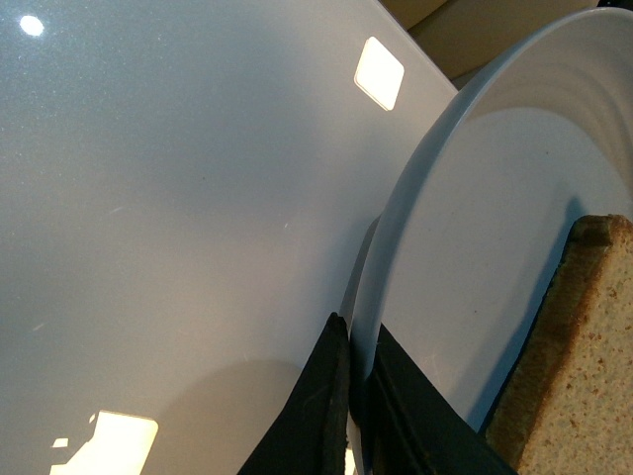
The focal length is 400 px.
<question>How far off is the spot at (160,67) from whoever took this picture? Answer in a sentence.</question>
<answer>It's roughly 13.3 in from the lens.</answer>
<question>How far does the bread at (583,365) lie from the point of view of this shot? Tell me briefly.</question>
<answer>Maybe 5.4 in.</answer>
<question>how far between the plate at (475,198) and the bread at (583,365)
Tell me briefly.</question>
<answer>2.8 in</answer>
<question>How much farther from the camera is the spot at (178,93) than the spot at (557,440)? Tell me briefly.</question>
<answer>Approximately 8.4 in.</answer>
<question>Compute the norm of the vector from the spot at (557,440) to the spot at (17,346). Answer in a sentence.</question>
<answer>They're about 12.5 in apart.</answer>
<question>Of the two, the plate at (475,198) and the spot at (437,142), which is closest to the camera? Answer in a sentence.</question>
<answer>The spot at (437,142) is the nearer one.</answer>
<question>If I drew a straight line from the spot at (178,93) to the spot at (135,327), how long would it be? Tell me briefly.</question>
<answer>Somewhere around 8.0 in.</answer>
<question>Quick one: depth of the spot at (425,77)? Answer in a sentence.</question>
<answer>Its depth is about 21.7 in.</answer>
